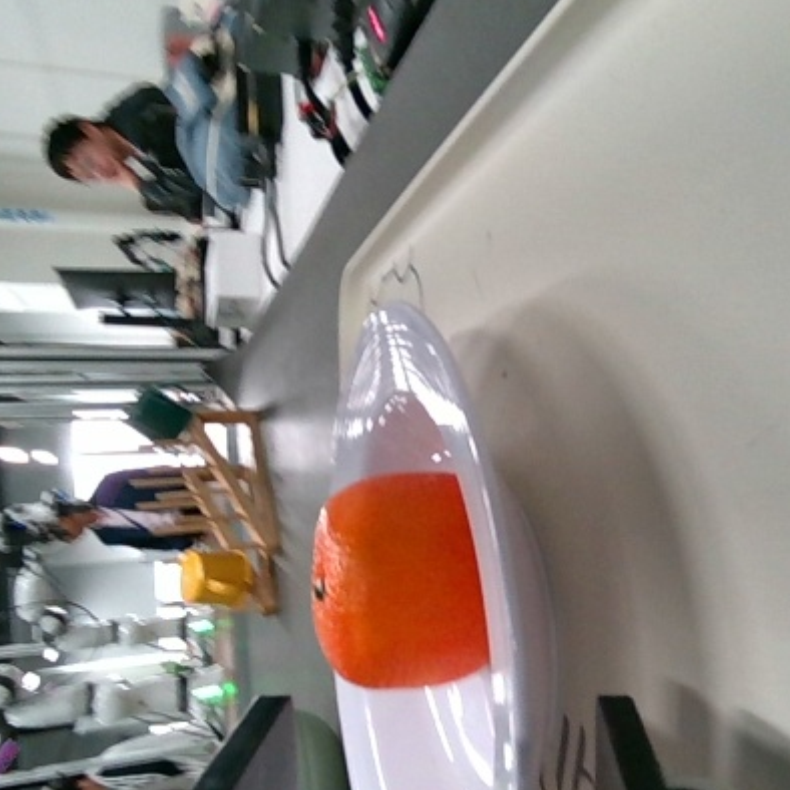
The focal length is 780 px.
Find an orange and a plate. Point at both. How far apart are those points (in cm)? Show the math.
Orange: at (398, 600), depth ≈ 21.8 cm
Plate: at (442, 756), depth ≈ 28.9 cm
Difference across the image ≈ 7.1 cm
Depth difference = 28.9 − 21.8 = 7.1 cm
Total distance = √(difference across the image² + depth difference²) = √(7.1² + 7.1²) = 10.0 cm
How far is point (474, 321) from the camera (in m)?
0.267
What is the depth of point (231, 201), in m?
1.096
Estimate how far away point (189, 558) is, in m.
0.963
